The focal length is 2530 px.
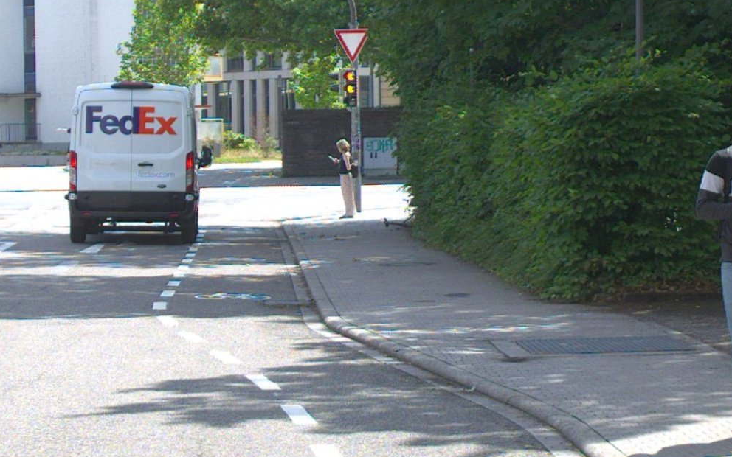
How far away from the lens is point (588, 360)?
17414 mm

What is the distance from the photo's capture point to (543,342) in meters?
19.0

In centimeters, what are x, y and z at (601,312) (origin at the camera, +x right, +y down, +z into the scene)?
(203, 72, 2193)

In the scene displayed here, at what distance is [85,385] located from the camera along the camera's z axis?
1621 cm

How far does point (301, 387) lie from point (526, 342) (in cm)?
328

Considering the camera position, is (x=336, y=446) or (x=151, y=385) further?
(x=151, y=385)

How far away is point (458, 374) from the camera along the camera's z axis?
16765mm

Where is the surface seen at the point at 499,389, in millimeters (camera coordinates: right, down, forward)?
(822, 983, 15570)

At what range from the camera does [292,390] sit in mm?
15967

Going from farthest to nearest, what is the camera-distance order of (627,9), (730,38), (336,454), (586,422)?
1. (627,9)
2. (730,38)
3. (586,422)
4. (336,454)

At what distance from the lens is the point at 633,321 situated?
2086cm

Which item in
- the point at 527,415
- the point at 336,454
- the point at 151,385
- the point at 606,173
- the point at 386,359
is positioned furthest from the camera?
the point at 606,173

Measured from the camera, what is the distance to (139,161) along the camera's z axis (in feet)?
129

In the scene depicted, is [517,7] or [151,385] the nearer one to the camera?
[151,385]

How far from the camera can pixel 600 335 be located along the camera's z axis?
19.4 meters

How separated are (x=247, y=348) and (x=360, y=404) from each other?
14.2 ft

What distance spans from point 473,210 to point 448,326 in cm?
1403

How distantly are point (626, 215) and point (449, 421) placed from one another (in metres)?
8.70

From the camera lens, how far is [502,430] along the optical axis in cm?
1370

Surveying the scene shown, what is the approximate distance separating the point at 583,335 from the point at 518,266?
9.08 meters

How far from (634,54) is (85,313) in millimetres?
7548

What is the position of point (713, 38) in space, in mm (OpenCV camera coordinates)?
(3847, -2091, 28104)

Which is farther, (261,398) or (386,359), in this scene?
(386,359)
